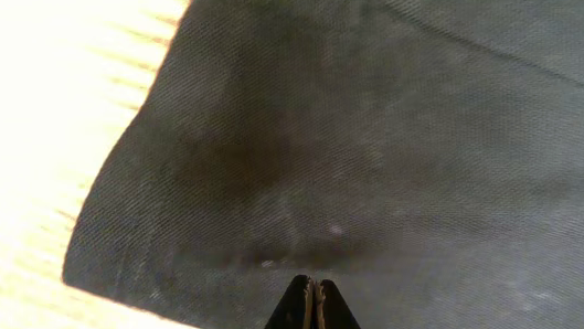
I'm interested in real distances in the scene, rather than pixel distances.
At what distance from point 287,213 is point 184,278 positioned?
0.131 feet

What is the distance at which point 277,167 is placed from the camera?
11.1 centimetres

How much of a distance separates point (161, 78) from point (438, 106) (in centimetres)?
8.4

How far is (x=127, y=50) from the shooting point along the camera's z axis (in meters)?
0.112

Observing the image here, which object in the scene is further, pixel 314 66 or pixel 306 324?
pixel 314 66

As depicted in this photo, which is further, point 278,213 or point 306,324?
point 278,213

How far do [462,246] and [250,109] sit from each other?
78 mm

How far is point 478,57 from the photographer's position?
100 millimetres

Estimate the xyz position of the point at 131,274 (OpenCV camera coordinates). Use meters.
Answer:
(-0.051, 0.035, 0.118)

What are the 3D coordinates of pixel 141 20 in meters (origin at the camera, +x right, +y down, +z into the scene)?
(-0.044, -0.043, 0.109)

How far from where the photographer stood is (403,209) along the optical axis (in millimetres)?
109

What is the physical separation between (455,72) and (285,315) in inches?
3.19

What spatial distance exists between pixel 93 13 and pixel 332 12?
0.071 metres

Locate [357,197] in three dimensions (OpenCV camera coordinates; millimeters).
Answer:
(20, 10, 110)

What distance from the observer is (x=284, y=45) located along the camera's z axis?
0.105 m

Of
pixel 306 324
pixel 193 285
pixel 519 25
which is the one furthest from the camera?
pixel 193 285

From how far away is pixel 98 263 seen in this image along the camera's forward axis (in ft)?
0.390

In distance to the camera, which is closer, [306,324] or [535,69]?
[306,324]

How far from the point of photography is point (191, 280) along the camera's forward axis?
0.118 m

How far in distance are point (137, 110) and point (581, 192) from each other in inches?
5.50

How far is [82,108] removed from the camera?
11.8 cm

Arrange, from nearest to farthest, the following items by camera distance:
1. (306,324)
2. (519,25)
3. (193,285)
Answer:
(306,324)
(519,25)
(193,285)

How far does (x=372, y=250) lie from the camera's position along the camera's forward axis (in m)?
0.111
